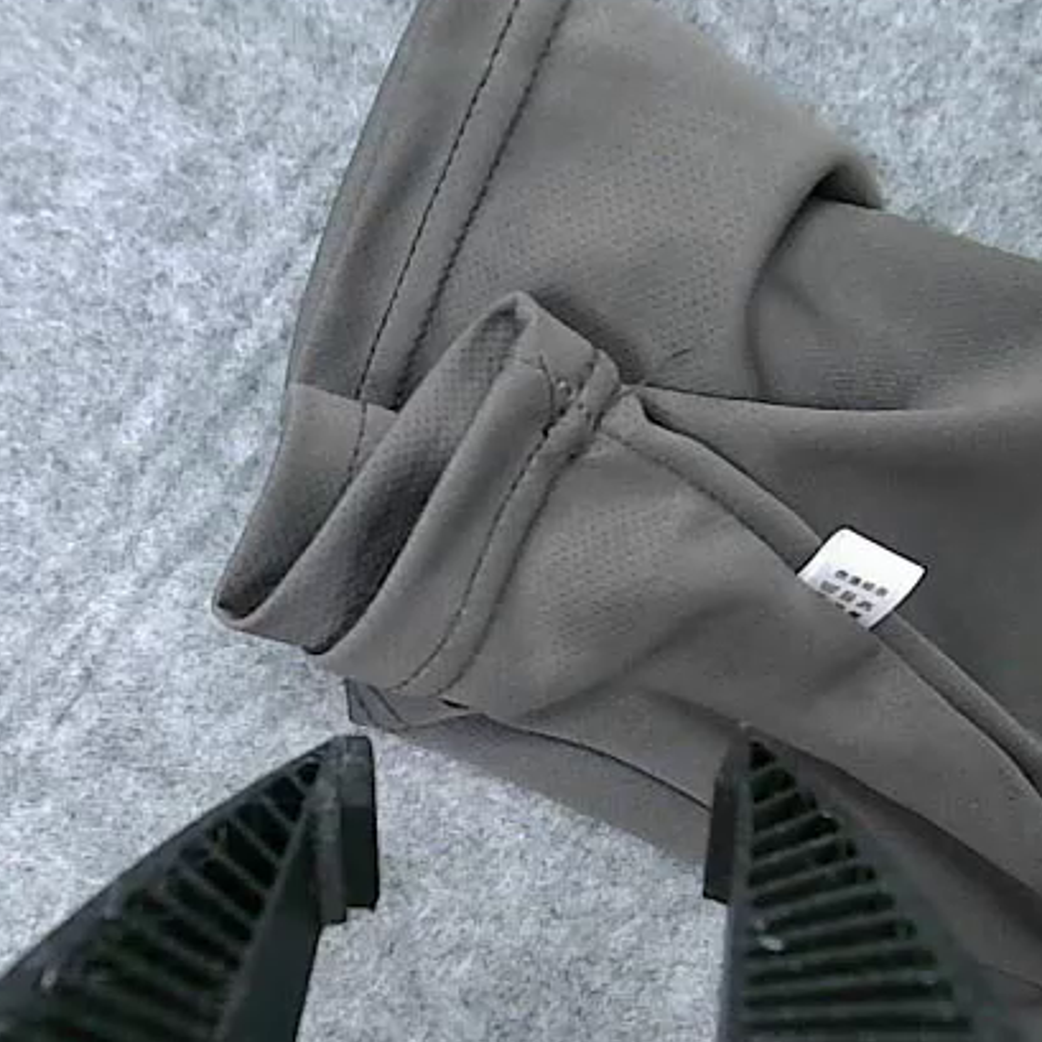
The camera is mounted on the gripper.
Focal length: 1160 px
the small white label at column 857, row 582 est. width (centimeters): 1.1
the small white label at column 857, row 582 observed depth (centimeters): 18.4
